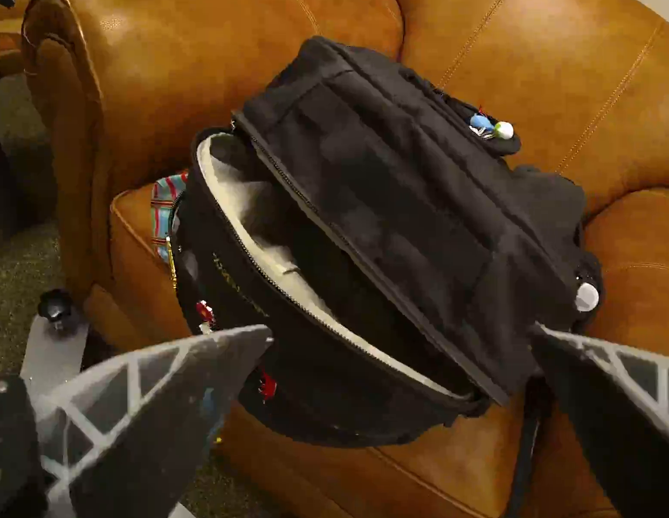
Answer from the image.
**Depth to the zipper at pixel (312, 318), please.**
22.2 cm.

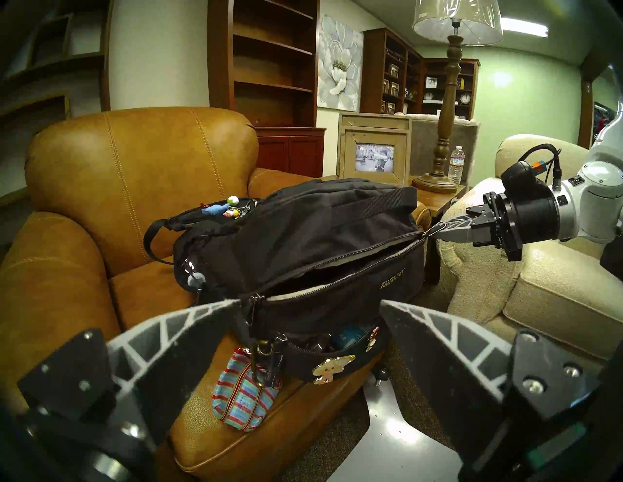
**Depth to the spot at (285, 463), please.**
46.6 cm.

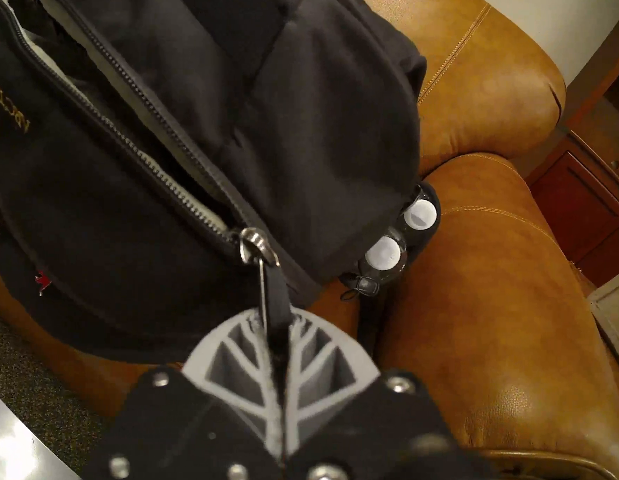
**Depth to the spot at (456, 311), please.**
33.1 cm.

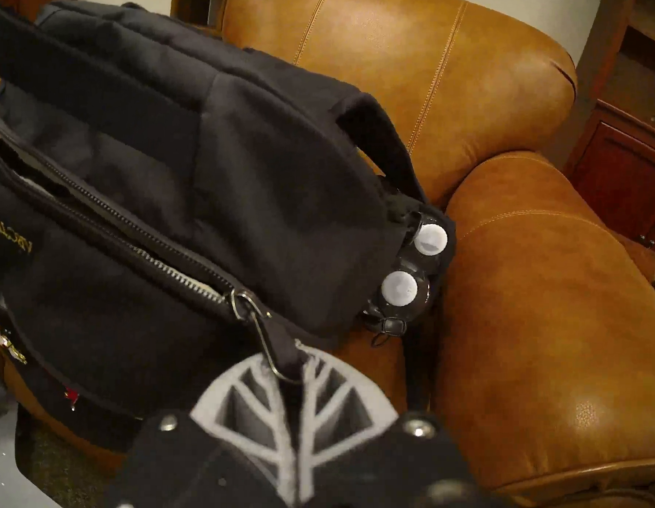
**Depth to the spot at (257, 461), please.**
6.6 cm.

